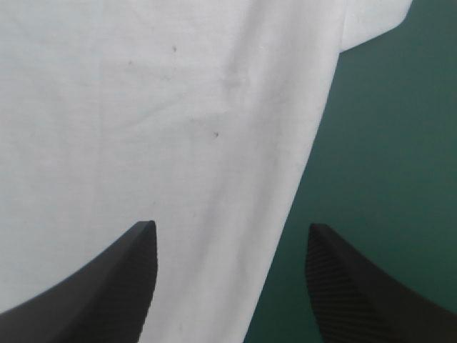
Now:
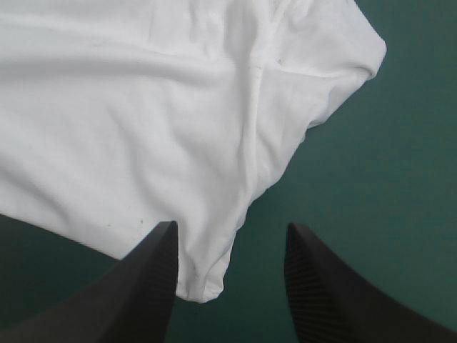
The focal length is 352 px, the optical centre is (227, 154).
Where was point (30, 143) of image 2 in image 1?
out of view
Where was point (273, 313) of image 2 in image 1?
out of view
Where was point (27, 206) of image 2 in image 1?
out of view
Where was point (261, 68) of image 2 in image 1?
[257, 75]
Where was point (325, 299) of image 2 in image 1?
on the gripper
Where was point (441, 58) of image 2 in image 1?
out of view
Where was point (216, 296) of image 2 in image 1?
out of view
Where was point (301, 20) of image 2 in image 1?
out of view
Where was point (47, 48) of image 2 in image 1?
out of view
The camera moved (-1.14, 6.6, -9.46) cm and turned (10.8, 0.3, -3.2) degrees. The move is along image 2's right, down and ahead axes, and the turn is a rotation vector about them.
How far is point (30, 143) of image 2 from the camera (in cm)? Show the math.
Match in image 1: out of view, so can't triangulate
Depth by eye ≈ 29.7 cm
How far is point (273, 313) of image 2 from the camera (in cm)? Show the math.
Match in image 1: out of view, so can't triangulate
Depth by eye ≈ 30.0 cm
